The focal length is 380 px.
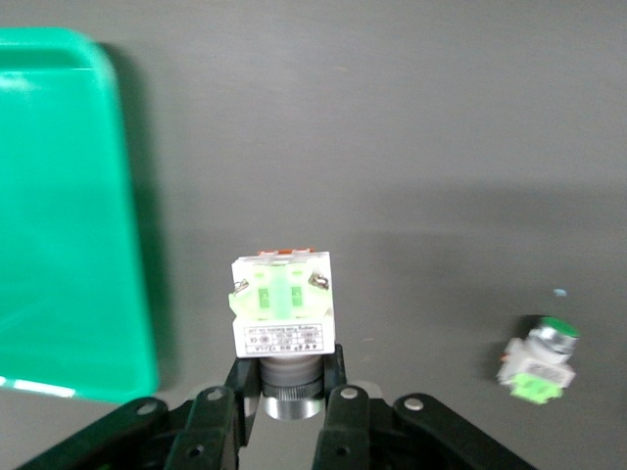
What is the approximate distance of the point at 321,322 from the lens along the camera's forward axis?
5.46 inches

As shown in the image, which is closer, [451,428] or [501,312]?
[451,428]

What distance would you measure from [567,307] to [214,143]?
31.0cm

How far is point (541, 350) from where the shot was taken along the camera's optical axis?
287 mm

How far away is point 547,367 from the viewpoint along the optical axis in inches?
11.23

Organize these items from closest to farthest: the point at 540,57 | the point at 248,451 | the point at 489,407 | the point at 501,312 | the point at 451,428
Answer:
the point at 451,428
the point at 540,57
the point at 501,312
the point at 489,407
the point at 248,451

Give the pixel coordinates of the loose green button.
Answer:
(537, 361)

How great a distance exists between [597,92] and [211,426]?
29.9 cm

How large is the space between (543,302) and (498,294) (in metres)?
0.035

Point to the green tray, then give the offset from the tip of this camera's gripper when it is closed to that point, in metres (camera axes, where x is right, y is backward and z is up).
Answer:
(69, 215), offset (-0.219, -0.185, 0.084)

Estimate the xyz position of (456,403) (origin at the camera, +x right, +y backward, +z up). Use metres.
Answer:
(0.126, -0.341, -0.149)

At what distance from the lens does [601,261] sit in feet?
0.923

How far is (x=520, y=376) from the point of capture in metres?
0.291

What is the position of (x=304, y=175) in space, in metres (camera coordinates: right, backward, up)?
(-0.010, -0.301, 0.050)

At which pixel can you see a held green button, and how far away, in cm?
[283,314], 14.0 cm

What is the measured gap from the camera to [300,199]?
12.12 inches

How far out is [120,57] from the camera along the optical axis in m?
0.297

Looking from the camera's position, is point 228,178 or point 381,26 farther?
point 228,178

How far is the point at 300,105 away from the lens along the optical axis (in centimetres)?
28.5

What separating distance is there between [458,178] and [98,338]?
14.85 inches
